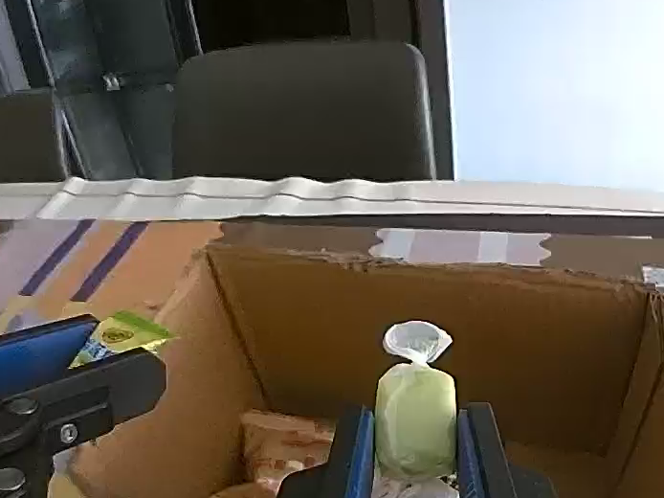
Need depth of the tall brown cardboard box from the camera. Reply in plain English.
285 millimetres, roughly.
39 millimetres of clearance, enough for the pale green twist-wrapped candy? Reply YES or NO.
YES
